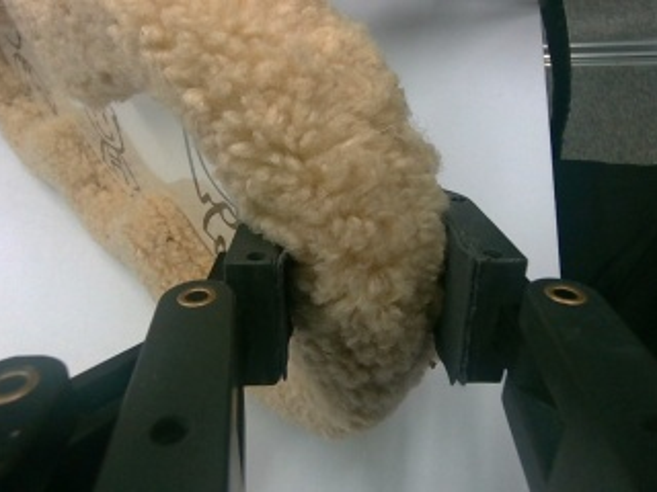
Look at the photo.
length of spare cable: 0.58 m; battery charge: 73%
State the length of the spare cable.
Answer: 0.58 m
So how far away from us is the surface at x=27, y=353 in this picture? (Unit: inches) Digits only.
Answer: 7.4
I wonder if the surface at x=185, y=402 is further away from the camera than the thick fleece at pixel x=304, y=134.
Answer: No
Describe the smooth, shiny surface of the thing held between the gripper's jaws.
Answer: It's not smooth or shiny; it's fuzzy and curly.
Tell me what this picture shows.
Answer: A dark gripper with two jaws is closed around a curved, woolly object above a white surface.
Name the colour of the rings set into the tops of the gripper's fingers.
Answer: The rings are a brassy gold colour.
